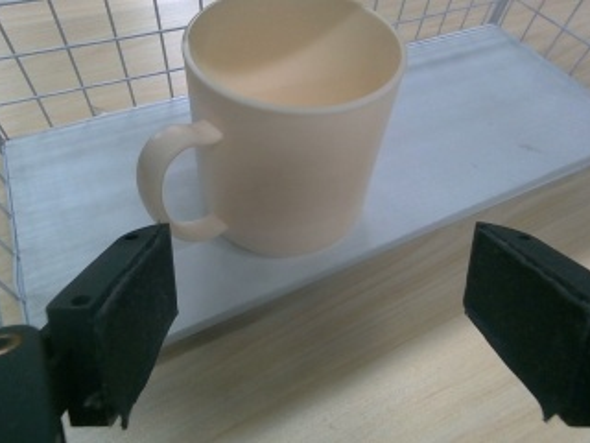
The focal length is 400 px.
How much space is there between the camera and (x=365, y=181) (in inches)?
7.14

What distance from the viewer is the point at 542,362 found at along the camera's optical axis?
0.248 feet

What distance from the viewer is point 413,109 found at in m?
0.279

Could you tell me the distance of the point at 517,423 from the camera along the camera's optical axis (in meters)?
0.179

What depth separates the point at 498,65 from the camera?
0.326 meters

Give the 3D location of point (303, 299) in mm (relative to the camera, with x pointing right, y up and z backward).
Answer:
(4, -40, -202)

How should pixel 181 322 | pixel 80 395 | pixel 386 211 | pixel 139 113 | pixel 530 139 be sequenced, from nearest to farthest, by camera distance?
pixel 80 395 → pixel 181 322 → pixel 386 211 → pixel 139 113 → pixel 530 139

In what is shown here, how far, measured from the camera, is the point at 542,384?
0.075 m

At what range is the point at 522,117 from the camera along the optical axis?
287 mm

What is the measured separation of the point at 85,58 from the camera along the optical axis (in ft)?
0.988

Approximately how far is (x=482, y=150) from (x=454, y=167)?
2.8cm

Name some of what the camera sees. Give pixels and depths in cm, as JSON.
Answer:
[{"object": "cream mug", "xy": [295, 130], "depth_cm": 12.7}]

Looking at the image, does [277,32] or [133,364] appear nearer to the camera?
[133,364]

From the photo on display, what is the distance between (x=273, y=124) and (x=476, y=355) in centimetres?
15.1

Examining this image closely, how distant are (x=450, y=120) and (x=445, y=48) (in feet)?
0.312

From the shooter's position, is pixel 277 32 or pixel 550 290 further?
pixel 277 32

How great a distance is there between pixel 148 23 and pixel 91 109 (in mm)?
140

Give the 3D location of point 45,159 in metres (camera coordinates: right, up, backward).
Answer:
(-0.142, 0.035, -0.219)
